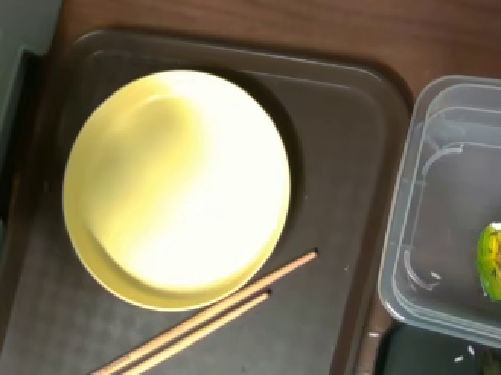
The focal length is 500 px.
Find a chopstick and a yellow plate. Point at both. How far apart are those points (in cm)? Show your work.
Chopstick: pixel (247, 291), depth: about 37.8 cm
Yellow plate: pixel (175, 185), depth: about 40.2 cm
Gap in the image plane: about 10.0 cm
Depth gap = 40.2 - 37.8 = 2.4 cm
Straight-line distance = sqrt(gap in the image plane^2 + depth gap^2) = sqrt(10.0^2 + 2.4^2) = 10.3 cm
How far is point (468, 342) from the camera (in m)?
0.337
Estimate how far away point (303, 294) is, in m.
0.367
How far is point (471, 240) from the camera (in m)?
0.340
